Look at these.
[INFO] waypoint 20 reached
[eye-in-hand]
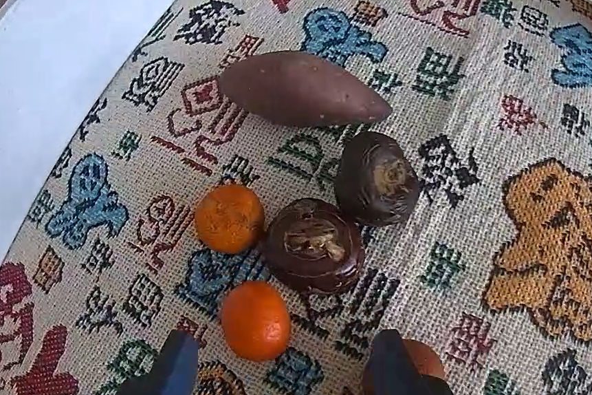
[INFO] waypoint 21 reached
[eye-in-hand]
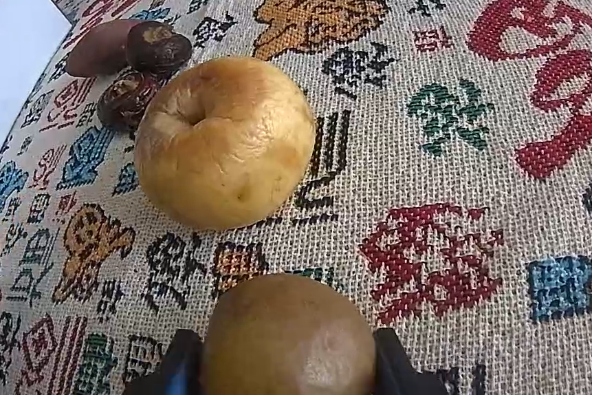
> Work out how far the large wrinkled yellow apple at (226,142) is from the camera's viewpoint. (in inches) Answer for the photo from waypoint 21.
5.1 inches
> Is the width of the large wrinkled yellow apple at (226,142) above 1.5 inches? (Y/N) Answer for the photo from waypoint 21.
Y
